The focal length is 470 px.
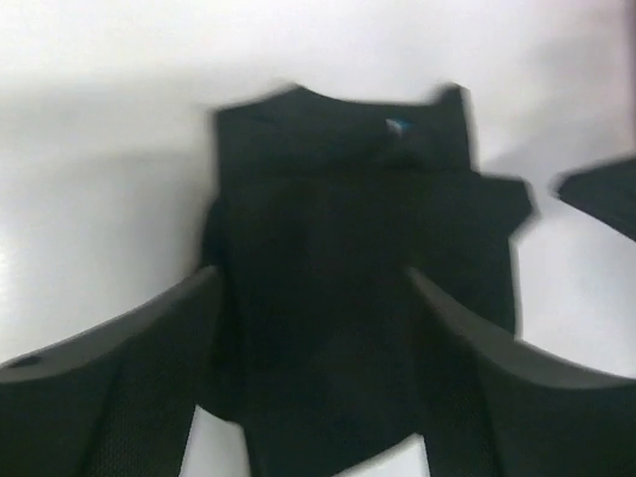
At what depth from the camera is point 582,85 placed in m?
0.449

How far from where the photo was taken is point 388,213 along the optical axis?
28.7 cm

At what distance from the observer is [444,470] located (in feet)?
0.333

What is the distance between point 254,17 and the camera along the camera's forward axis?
27.2 cm

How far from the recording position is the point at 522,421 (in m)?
0.061

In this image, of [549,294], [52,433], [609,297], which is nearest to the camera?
[52,433]

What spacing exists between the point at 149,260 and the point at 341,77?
6.54 inches

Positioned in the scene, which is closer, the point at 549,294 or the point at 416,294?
the point at 416,294

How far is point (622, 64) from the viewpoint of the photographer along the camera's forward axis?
48.5cm

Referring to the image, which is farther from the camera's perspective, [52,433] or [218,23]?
[218,23]

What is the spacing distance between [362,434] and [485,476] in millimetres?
234

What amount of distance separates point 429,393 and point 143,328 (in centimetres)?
6.8

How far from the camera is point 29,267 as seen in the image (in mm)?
221

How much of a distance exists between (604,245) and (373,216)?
0.332 meters

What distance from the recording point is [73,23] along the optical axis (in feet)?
0.736

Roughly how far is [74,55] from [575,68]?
43.3cm

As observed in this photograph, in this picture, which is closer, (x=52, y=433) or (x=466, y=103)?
(x=52, y=433)

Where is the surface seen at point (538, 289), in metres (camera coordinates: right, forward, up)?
(0.200, 0.423, -0.046)

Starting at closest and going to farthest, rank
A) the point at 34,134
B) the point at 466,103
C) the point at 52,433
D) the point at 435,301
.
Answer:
the point at 52,433
the point at 435,301
the point at 34,134
the point at 466,103

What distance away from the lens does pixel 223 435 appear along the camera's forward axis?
274 millimetres

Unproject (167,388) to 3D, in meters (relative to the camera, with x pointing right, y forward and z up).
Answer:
(-0.034, 0.108, -0.034)

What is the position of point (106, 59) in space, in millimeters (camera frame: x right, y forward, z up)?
(-106, 232, 89)

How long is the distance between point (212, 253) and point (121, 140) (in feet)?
0.241
